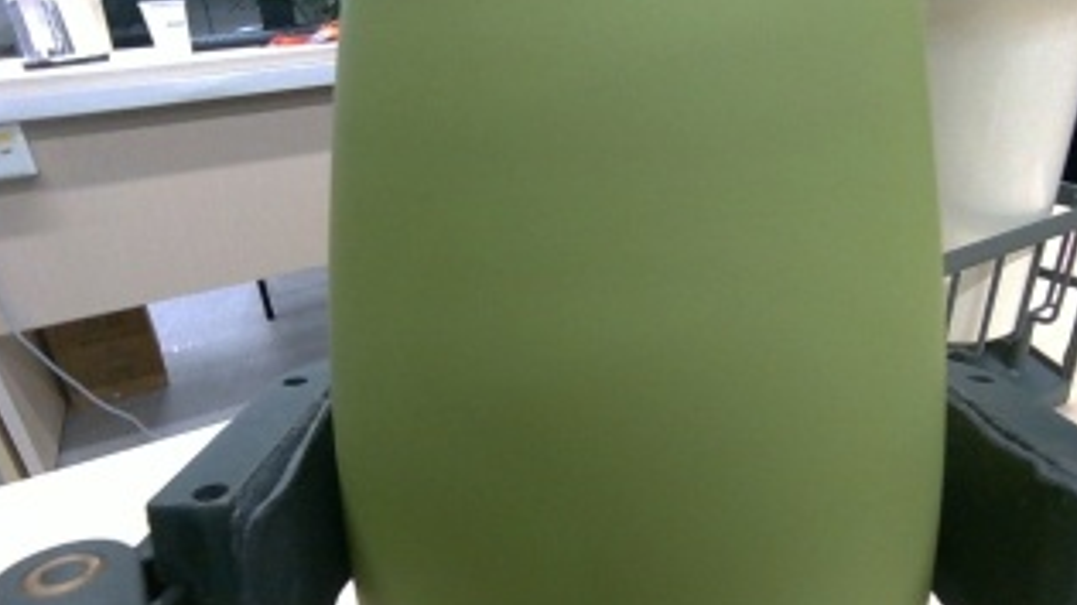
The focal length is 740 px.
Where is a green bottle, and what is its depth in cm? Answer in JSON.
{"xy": [637, 305], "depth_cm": 5.9}
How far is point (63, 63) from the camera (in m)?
1.311
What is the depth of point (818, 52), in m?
0.059
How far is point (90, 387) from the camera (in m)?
1.714
